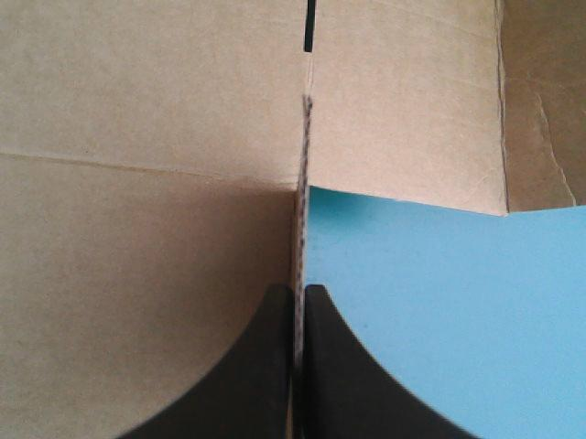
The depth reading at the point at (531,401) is twelve inches.
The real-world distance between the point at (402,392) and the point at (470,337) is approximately ten inches.
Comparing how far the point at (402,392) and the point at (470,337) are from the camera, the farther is the point at (470,337).
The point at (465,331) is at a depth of eleven inches.
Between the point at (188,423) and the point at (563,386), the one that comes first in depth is the point at (188,423).
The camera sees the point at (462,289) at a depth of eleven inches.
